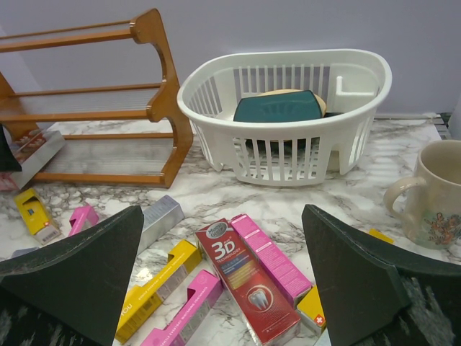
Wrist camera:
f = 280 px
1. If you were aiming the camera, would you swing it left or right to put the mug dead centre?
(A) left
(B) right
(B) right
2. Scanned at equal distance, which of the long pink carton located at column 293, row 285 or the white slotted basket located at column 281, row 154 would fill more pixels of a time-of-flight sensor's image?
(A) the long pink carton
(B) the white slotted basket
(B) the white slotted basket
